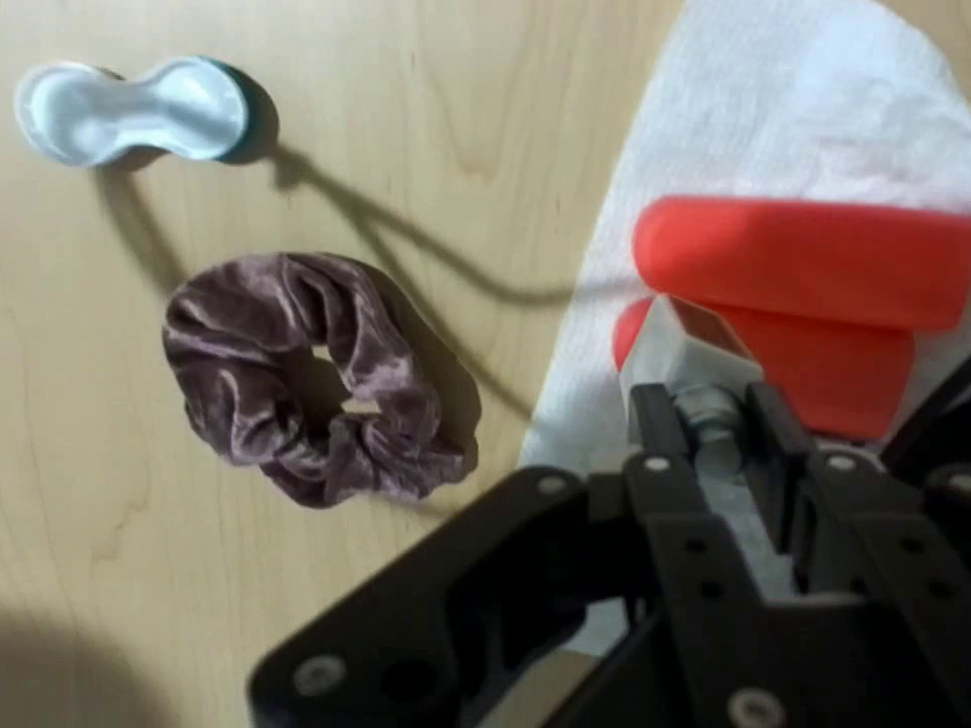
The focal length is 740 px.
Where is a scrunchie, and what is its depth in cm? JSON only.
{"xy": [265, 306], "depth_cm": 24.4}
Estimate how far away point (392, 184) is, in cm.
24.9
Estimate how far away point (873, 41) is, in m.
0.23
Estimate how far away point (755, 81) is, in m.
0.24
